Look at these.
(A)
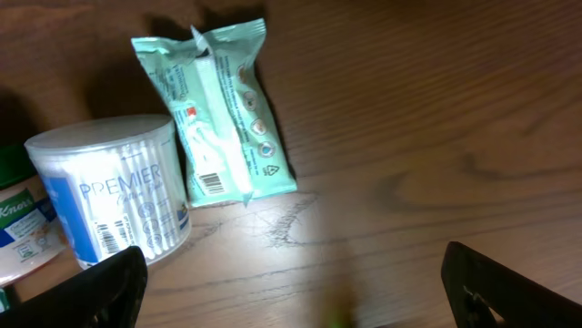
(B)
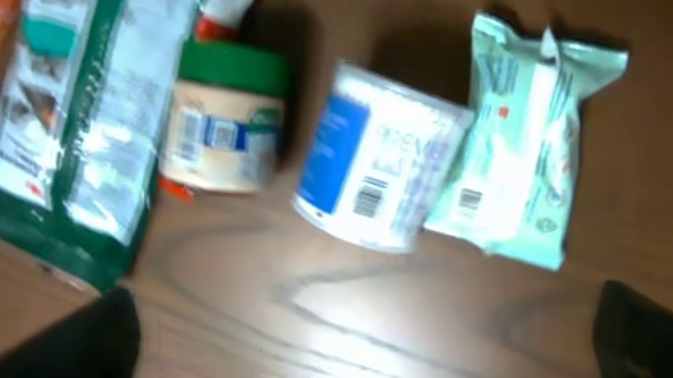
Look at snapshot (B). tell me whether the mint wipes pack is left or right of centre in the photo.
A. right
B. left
A

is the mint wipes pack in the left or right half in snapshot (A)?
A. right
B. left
B

